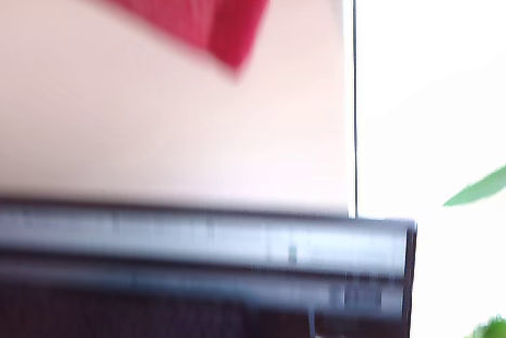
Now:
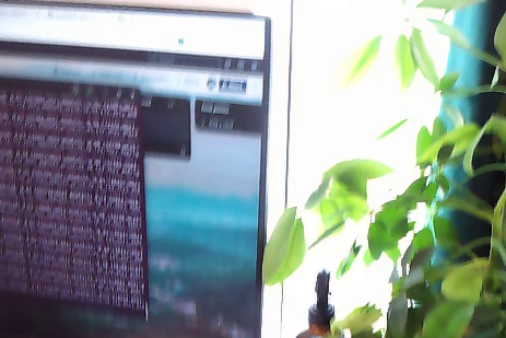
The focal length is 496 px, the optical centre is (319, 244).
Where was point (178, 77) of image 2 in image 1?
[290, 290]
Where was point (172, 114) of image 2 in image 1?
[284, 324]
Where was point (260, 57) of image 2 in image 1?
[401, 269]
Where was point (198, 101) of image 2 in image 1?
[317, 312]
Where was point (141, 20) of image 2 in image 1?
[236, 234]
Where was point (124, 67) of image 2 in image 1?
[219, 280]
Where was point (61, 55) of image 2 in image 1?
[138, 268]
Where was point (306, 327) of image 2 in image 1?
out of view
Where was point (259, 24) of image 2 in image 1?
[398, 238]
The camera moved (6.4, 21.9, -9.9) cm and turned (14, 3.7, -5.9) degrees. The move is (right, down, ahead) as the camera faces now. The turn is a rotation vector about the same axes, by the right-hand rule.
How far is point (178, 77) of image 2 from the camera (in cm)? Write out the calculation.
Same point in image 1: (290, 290)
Lens distortion: small
With the camera's turn undone = (290, 290) rotated by (-14, -3.7, 5.9) degrees = (244, 413)
Disparity in y = 413 - 77 = 336 px
Pixels from centre = 413 - 244 = 169 px
Depth = (focal length * move down - pixels from centre * move ahead) / disparity = (496 * 21.9 - 169 * (-9.9)) / 336 = (10862.4 - (-1673.1)) / 336 = 12535.5 / 336 = 37.3 cm
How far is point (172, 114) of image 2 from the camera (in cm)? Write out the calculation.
Same point in image 1: (284, 324)
Lens distortion: small
With the camera's turn undone = (284, 324) rotated by (-14, -3.7, 5.9) degrees = (232, 451)
Disparity in y = 451 - 114 = 337 px
Pixels from centre = 451 - 244 = 207 px
Depth = (focal length * move down - pixels from centre * move ahead) / disparity = (496 * 21.9 - 207 * (-9.9)) / 337 = (10862.4 - (-2049.3)) / 337 = 12911.7 / 337 = 38.3 cm
